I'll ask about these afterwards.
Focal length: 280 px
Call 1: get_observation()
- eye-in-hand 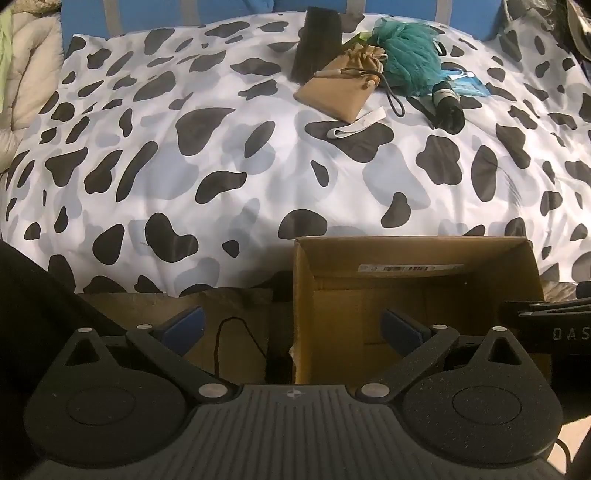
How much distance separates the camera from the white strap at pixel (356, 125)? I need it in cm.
Around 30.8 centimeters.

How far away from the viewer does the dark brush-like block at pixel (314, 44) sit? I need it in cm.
About 31.8 centimeters from the camera.

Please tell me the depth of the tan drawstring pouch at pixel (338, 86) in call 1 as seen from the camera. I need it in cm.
About 32.2 centimeters.

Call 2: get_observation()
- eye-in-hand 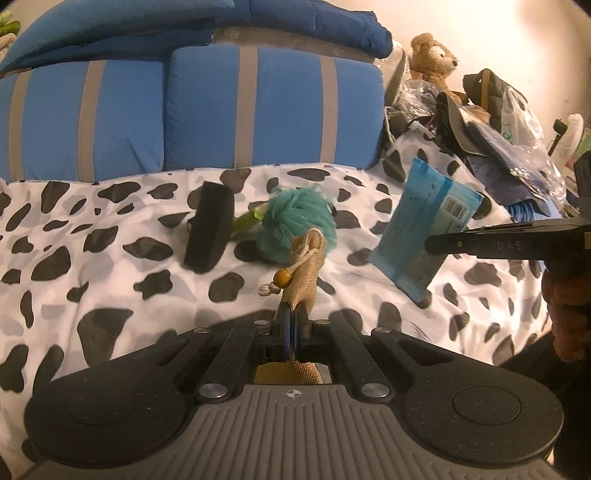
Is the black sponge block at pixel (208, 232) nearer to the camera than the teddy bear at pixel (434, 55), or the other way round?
The black sponge block is in front.

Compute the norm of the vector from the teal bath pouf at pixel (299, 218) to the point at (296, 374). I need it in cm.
Around 27.5 centimeters, point to point.

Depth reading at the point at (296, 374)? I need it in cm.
Looks like 11.7 centimeters.

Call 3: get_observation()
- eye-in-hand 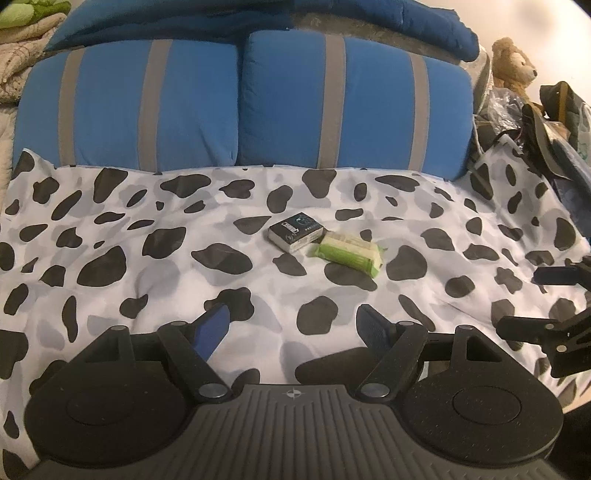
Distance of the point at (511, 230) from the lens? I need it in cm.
I'd say 48.5 centimeters.

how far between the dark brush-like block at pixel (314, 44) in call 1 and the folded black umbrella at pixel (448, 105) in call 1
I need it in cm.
Best guess: 20.6 centimeters.

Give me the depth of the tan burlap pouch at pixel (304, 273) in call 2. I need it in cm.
I'd estimate 15.3 centimeters.

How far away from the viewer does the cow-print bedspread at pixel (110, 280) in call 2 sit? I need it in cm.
Estimated at 32.5 centimeters.

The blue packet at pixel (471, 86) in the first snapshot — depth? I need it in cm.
The blue packet at pixel (471, 86) in the first snapshot sits about 32.8 centimeters away.

